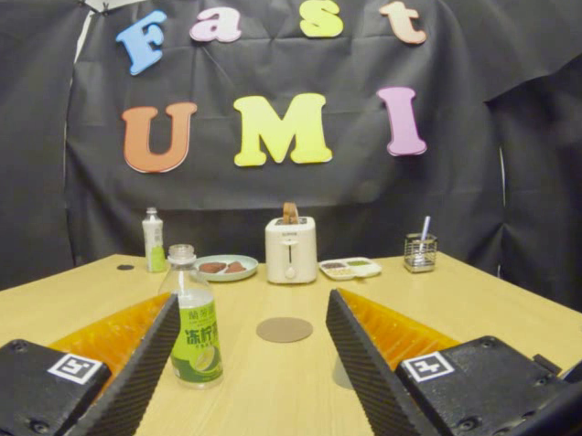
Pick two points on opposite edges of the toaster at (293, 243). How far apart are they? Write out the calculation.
Real size ≈ 12.8 cm
Edge pixels: (264, 245), (317, 243)
Size in the image = √((317 − 264)² + (245 − 243)²) = 53 px
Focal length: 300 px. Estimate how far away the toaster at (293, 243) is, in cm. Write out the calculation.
Depth = focal length × real size / size in the image = 300 × 12.8 / 53 = 72.5 cm
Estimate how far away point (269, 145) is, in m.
1.06
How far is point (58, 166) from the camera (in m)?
1.03
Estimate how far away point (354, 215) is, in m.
0.99
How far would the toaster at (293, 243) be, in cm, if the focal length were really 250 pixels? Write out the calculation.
Depth = focal length × real size / size in the image = 250 × 12.8 / 53 = 60.4 cm
